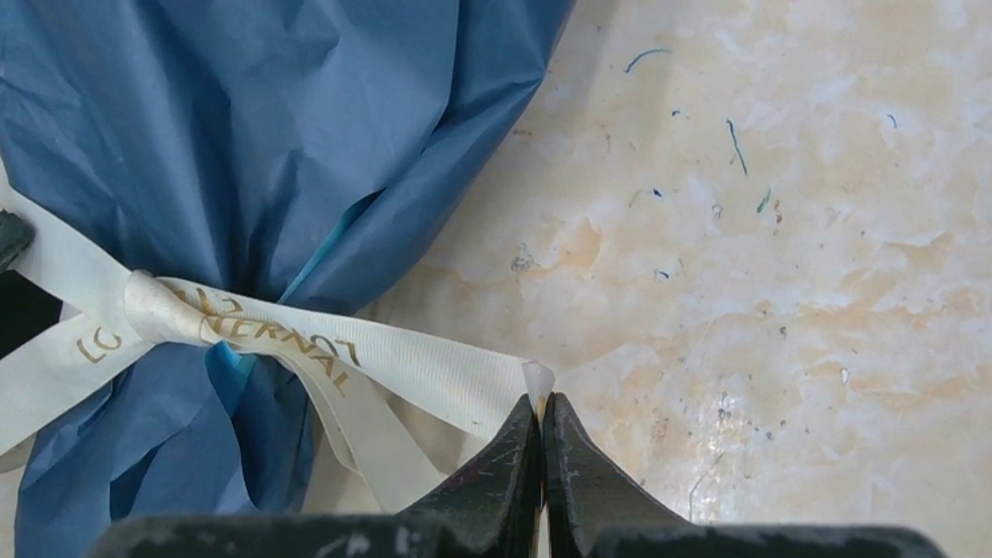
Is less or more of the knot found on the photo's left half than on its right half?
More.
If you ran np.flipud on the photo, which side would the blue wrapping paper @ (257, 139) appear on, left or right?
Left.
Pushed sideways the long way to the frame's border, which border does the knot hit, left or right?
Right.
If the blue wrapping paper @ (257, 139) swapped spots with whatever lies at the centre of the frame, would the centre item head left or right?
Left.
